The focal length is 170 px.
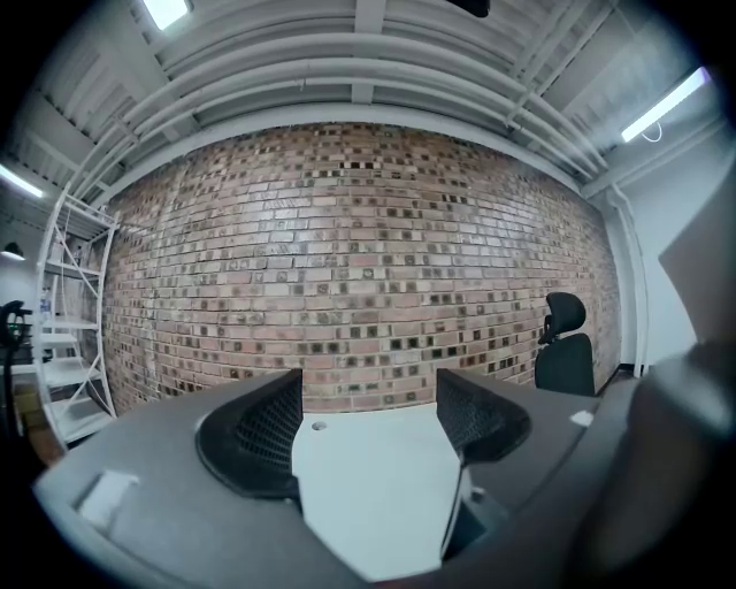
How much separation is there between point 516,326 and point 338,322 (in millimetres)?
909

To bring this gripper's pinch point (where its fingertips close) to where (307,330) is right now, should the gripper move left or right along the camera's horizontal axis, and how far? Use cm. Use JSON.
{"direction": "left", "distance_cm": 25.3}

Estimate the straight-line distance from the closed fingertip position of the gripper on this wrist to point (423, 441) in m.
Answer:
0.545

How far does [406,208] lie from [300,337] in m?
0.738

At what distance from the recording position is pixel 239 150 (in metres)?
0.730

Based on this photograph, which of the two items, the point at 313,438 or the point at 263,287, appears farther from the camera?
the point at 263,287

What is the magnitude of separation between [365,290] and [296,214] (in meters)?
0.464

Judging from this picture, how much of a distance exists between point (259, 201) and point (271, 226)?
167mm

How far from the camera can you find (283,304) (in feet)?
2.146

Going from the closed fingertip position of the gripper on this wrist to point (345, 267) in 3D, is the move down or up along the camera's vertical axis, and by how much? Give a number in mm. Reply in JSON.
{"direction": "up", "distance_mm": 145}

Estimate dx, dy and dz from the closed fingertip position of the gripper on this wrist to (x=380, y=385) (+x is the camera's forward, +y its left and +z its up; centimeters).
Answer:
(53.9, -3.4, -33.8)

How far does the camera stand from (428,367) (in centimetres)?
67.8

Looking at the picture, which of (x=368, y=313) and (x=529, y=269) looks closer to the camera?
(x=368, y=313)

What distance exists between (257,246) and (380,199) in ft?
1.967

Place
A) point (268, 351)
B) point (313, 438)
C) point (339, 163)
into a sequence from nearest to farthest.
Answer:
point (313, 438)
point (268, 351)
point (339, 163)

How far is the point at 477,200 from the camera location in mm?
826

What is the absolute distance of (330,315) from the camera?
2.193ft

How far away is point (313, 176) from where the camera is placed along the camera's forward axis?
745 millimetres

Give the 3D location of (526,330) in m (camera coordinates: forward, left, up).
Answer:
(0.749, -0.862, -0.227)

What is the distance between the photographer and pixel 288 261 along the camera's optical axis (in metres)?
0.679

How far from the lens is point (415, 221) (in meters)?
0.763

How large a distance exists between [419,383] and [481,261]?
2.129 ft

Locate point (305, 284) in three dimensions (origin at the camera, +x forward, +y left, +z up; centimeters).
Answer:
(67.5, 26.0, 2.0)

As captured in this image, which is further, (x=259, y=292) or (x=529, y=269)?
(x=529, y=269)

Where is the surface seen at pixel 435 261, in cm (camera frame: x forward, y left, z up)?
(74.4, -29.4, 12.6)

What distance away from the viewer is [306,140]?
0.774m

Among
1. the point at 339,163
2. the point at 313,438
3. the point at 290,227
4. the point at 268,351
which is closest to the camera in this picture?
the point at 313,438
